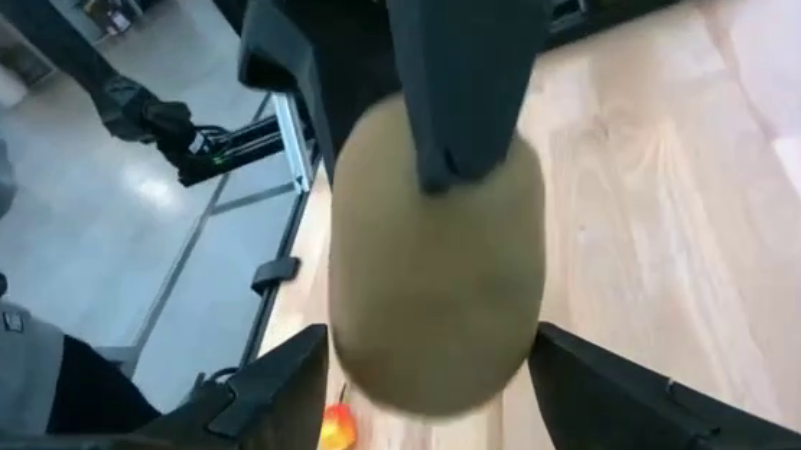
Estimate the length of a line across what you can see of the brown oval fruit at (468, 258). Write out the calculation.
True size ≈ 4.2 cm
Endpoints: (331, 251), (543, 262)
Apparent size = √((543 − 331)² + (262 − 251)²) = 212 px
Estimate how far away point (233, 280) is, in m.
2.04
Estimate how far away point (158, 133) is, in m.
0.66
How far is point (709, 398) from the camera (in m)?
0.07
